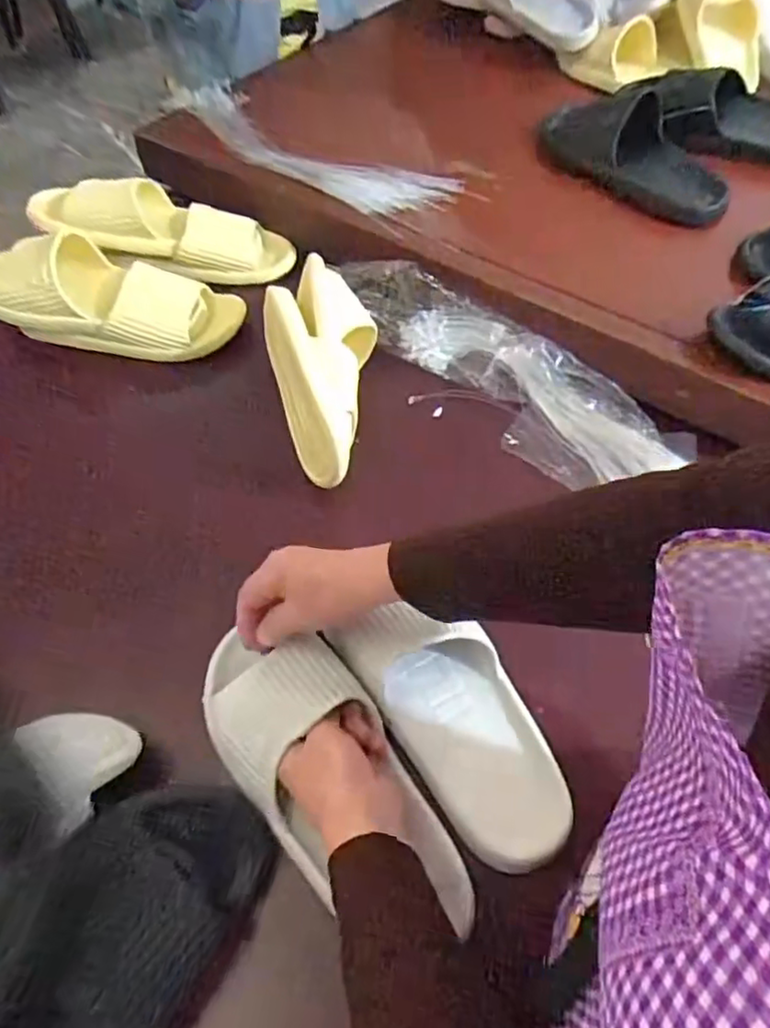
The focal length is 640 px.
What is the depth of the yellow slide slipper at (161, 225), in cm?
78.5
